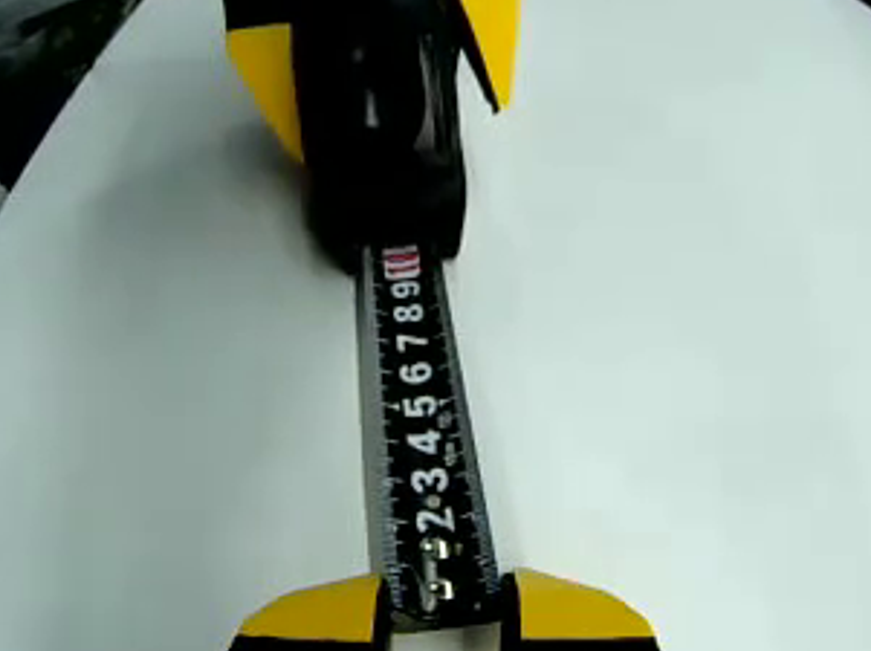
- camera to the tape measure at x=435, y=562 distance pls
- 11.8 cm
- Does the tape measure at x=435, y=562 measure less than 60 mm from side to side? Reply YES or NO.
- YES
